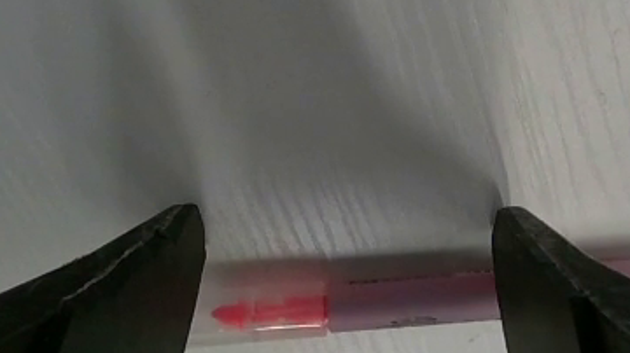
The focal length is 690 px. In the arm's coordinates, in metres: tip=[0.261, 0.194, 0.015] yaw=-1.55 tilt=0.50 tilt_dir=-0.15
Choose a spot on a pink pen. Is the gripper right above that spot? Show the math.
Pink pen: at (261, 301)
Where the gripper would land: (345, 220)
Offset right in the picture ~ -0.019 m
Offset up in the picture ~ -0.020 m
Picture right, in the arm's axes = (cos(yaw), sin(yaw)) = (cos(-1.55), sin(-1.55)) = (0.021, -1.000)
Picture up, in the arm's axes = (-sin(yaw), cos(yaw)) = (1.000, 0.021)
Move = offset right * picture right + offset up * picture up = -0.019 * (0.021, -1.000) + (-0.020) * (1.000, 0.021) = (-0.020, 0.019) m
Goal = tip + move = (0.261, 0.194) + (-0.020, 0.019) = (0.241, 0.213) m
Distance to move = sqrt((-0.020)**2 + 0.019**2) = 0.028 m
Lined up (within 0.02 m)? 0.028 >= 0.02, so no
